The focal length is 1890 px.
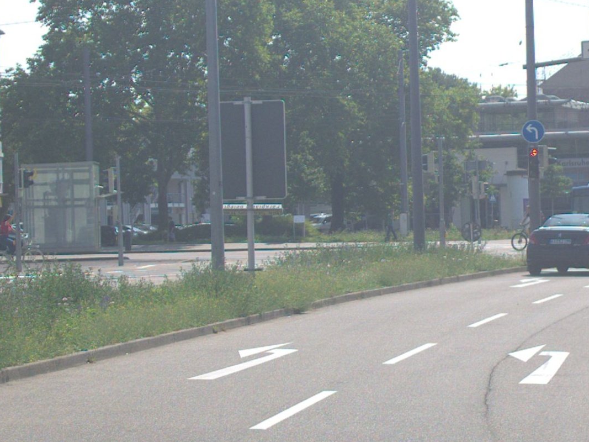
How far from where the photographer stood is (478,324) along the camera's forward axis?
25.3m

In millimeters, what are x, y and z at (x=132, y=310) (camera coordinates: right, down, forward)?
(-1927, 1056, 22542)

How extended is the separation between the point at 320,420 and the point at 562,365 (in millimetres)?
5468

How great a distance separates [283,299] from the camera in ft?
86.8

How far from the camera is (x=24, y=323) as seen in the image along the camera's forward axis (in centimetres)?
1837

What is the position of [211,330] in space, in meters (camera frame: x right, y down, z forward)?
(-1.00, 1.32, 23.04)

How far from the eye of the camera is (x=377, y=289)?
3214 centimetres

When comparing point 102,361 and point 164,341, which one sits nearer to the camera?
point 102,361

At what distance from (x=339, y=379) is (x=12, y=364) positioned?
296 centimetres

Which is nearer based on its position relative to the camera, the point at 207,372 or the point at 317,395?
the point at 317,395

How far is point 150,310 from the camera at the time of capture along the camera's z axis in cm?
2179

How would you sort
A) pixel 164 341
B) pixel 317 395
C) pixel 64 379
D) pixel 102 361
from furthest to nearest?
1. pixel 164 341
2. pixel 102 361
3. pixel 64 379
4. pixel 317 395

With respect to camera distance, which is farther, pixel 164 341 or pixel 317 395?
pixel 164 341

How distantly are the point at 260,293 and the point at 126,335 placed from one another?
5.28 meters

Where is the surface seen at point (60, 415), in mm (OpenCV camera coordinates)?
(-1748, 1440, 14180)

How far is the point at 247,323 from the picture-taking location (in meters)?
24.5

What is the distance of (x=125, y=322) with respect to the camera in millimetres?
20633

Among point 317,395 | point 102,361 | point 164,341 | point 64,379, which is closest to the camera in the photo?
point 317,395

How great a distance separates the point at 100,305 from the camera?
23137 mm

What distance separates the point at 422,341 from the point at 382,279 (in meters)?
12.1

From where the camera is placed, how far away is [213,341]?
73.3ft

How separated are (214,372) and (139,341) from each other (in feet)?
8.56

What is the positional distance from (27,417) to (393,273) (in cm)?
2095
